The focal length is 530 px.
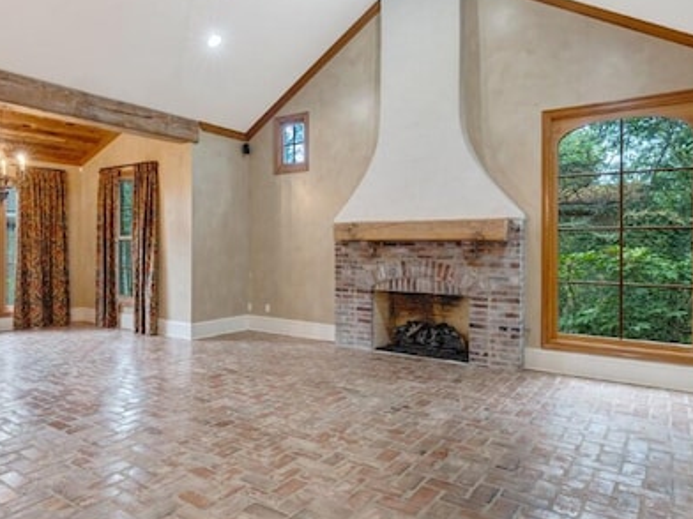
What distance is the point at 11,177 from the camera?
5962 mm

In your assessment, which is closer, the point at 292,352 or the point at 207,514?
the point at 207,514

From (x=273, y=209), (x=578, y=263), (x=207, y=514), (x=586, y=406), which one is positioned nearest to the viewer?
(x=207, y=514)

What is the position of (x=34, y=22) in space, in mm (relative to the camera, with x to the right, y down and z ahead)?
(-2805, -2149, 4321)

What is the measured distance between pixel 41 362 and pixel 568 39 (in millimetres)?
6520

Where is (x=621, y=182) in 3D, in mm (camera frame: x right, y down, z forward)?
(2617, -756, 5601)

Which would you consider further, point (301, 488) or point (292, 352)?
point (292, 352)

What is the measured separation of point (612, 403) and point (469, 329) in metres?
1.68

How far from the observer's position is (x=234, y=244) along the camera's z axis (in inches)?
306

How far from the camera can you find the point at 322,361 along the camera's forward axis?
19.6 feet

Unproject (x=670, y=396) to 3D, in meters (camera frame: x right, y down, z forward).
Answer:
(2.76, 1.19, 5.11)

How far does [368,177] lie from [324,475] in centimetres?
418

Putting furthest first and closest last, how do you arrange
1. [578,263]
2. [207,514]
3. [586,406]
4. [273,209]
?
[273,209] → [578,263] → [586,406] → [207,514]

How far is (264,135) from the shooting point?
7.80 metres

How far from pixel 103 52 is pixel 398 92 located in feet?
11.0

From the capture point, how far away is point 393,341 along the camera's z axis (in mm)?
6912

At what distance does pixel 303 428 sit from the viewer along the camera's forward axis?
3.75m

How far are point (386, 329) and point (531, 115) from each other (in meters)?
2.98

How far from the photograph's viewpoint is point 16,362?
17.6ft

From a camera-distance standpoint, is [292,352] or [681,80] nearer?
[681,80]

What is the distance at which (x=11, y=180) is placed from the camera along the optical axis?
5.96 meters

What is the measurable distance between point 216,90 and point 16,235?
13.1ft

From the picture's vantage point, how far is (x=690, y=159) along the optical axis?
5375mm
